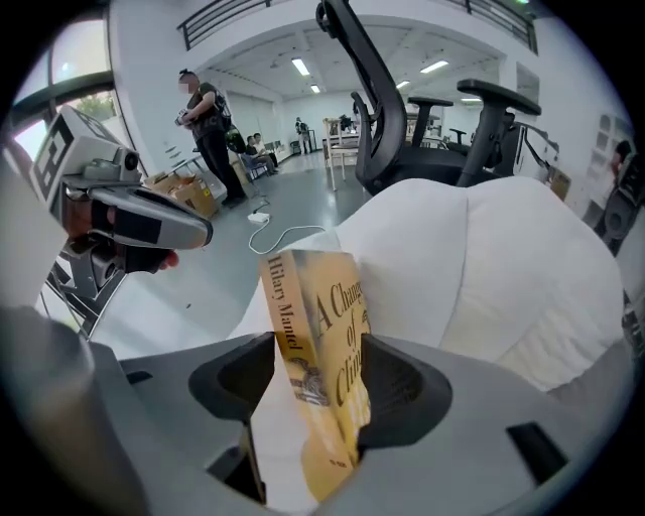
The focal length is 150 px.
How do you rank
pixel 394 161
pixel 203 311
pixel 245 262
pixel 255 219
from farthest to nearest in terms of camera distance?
pixel 255 219 → pixel 245 262 → pixel 203 311 → pixel 394 161

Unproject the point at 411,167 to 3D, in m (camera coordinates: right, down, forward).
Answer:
(0.251, -0.252, 0.342)

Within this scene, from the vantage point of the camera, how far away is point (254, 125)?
139.47 inches

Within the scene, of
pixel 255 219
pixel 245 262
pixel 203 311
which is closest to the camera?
pixel 203 311

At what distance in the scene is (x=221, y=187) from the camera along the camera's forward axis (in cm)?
237.2

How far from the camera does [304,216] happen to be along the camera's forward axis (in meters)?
1.198

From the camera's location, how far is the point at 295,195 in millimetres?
1591

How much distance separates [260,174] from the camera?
378.4cm

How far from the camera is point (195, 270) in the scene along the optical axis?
3.121ft

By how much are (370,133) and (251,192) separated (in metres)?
2.078

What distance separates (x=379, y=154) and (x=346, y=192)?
1092mm

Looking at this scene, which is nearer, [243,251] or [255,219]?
[243,251]

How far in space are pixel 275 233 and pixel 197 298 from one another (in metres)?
0.683

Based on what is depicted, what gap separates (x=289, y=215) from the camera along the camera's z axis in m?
1.259

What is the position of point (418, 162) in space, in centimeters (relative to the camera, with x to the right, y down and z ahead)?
(27.3, -26.9, 33.4)

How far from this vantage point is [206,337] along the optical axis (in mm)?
572

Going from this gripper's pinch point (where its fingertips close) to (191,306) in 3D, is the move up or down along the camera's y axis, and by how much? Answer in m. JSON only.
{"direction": "down", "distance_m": 0.219}

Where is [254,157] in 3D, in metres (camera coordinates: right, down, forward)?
(-1.682, -2.632, 3.303)

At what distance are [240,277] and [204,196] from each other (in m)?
1.458

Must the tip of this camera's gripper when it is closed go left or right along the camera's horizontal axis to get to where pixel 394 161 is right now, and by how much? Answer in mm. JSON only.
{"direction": "right", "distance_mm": 202}

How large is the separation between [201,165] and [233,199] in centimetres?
90.1

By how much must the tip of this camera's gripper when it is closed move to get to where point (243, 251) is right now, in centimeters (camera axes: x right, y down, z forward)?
(-53.3, -11.3, 89.9)

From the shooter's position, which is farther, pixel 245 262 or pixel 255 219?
pixel 255 219

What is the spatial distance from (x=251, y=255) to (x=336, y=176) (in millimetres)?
1528

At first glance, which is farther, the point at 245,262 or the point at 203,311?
the point at 245,262

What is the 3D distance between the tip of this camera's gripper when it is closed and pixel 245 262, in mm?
933

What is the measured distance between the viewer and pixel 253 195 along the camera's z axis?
1.935 m
